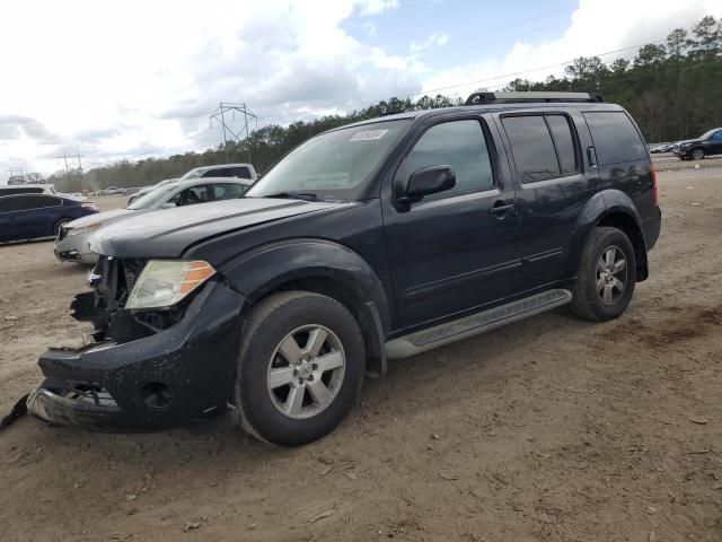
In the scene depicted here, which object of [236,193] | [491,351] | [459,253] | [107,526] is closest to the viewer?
[107,526]

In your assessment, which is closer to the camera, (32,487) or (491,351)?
(32,487)

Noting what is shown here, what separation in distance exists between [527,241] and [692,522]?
2.21 metres

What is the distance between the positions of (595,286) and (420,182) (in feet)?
6.98

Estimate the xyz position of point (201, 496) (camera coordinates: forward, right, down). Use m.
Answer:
(2.71, -0.76, 1.07)

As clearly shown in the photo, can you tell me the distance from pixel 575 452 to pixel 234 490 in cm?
170

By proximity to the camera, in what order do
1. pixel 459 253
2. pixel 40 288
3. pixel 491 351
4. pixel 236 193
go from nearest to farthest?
1. pixel 459 253
2. pixel 491 351
3. pixel 40 288
4. pixel 236 193

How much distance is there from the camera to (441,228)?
3.64 m

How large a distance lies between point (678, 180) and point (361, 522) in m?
18.5

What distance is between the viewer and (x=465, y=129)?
4008mm

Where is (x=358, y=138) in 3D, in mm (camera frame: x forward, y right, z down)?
(3979, -20, -923)

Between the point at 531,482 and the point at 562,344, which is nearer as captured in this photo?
the point at 531,482

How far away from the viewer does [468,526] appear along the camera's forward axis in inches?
92.5

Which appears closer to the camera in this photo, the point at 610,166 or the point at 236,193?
the point at 610,166

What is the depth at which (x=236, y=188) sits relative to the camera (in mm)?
10477

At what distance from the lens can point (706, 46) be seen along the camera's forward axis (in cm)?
7575

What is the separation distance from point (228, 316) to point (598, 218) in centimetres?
324

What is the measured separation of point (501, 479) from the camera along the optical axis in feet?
8.79

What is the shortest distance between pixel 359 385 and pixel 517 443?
2.95ft

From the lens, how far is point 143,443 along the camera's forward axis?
3.28m

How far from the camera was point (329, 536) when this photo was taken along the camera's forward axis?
235cm

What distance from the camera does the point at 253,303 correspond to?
2869mm

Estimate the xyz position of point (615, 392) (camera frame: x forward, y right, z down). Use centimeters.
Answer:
(352, 157, 75)
